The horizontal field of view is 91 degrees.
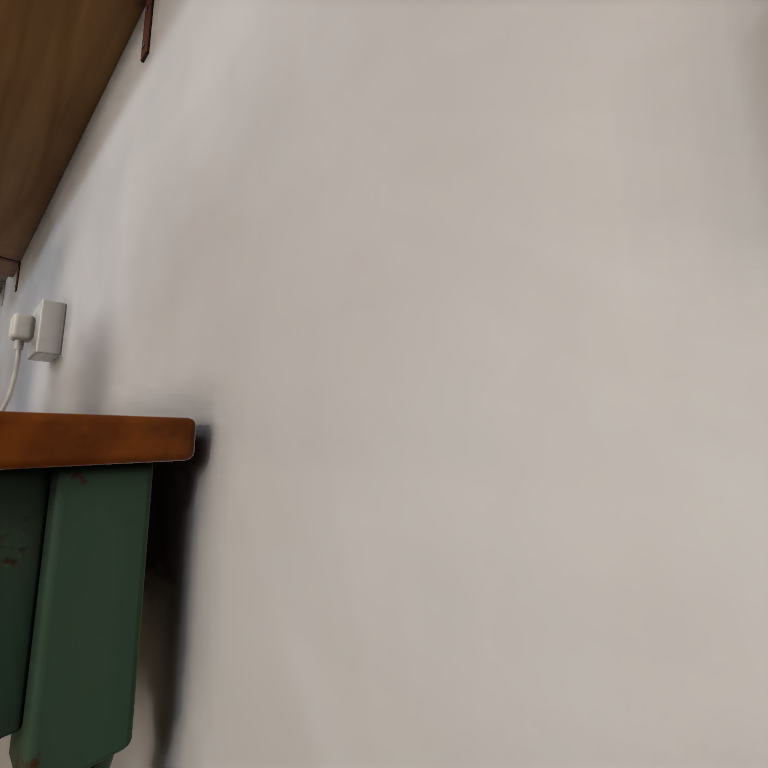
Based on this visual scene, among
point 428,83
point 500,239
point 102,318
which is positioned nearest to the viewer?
point 500,239

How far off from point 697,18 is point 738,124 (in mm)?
33

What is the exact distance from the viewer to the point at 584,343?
10.4 centimetres

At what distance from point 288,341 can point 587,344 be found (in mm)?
141

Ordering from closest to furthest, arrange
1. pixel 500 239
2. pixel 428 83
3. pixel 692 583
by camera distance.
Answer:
pixel 692 583
pixel 500 239
pixel 428 83

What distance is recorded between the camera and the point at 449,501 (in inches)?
4.95

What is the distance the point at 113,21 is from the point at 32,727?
0.723m

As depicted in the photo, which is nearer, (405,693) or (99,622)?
(405,693)

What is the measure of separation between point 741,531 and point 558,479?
0.038 m

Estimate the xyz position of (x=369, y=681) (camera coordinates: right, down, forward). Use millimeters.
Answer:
(-5, 111, 139)

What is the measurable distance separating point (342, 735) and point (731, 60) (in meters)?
0.243

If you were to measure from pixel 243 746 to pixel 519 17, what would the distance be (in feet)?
1.086

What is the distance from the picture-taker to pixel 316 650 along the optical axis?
15.8cm

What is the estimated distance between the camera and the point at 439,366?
13.4 cm

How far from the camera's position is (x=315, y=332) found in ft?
0.595

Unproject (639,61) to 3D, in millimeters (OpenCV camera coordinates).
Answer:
(71, -89, 103)

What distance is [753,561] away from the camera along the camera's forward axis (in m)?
0.079

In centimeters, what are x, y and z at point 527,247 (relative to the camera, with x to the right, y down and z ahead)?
(4.5, -4.3, 11.8)

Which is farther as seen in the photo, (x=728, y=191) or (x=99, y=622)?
(x=99, y=622)

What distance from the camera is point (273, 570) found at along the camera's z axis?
0.183 metres

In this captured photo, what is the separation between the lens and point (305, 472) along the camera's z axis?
0.575 feet

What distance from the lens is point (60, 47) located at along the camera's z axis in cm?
51.1

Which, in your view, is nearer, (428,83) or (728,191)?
(728,191)
